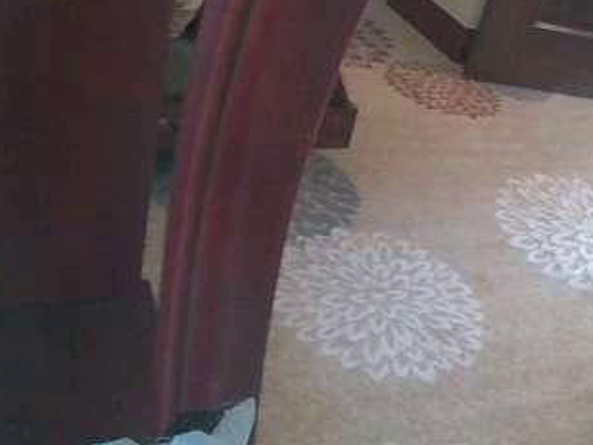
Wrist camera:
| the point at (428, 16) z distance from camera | 208.7 centimetres |
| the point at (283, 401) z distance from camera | 89.9 centimetres |
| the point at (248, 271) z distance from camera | 47.5 centimetres |
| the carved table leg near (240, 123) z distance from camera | 40.3 centimetres |
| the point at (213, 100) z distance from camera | 39.1 centimetres |
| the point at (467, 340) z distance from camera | 105.4 centimetres |
